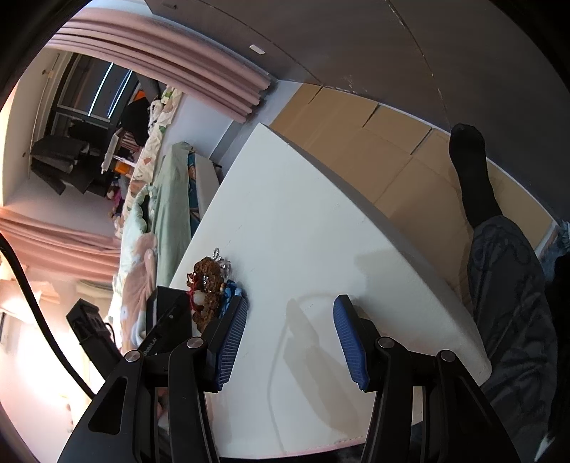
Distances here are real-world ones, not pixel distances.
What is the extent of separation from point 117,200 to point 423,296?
9.102ft

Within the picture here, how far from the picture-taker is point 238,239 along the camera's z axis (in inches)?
9.68

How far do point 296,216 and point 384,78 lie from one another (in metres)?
0.613

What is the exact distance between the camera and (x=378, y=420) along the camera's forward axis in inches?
1.69

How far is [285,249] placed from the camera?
0.592 feet

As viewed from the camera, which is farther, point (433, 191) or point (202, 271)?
point (433, 191)

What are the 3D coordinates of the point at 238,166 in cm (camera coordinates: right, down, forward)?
(-7.2, -11.3, 29.7)

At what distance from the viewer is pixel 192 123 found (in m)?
1.363

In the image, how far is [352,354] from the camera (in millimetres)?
79

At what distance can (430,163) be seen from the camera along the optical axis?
488mm

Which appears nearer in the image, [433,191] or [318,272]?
[318,272]

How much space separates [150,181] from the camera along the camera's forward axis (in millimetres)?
1496

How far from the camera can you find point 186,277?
35.8 cm

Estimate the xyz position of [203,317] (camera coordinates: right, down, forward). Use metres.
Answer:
(-0.092, 0.079, 0.218)

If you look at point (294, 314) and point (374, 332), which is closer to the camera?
point (374, 332)

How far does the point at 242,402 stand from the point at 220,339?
0.502 feet

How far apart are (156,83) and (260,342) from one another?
1.951 meters
